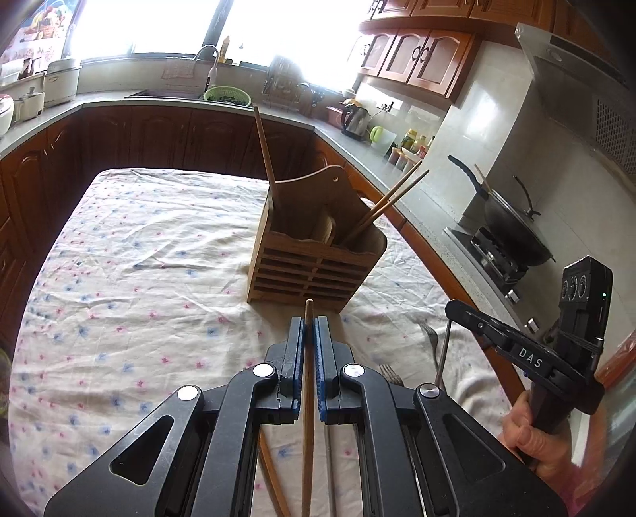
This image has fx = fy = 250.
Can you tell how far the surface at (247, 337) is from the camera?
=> 11.0 in
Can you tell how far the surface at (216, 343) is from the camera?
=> 10.2 in
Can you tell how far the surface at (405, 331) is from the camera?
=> 14.9 in
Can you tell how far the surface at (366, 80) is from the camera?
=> 65.8 in
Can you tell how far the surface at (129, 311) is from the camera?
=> 9.3 in
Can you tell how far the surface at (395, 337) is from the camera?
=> 14.2 in
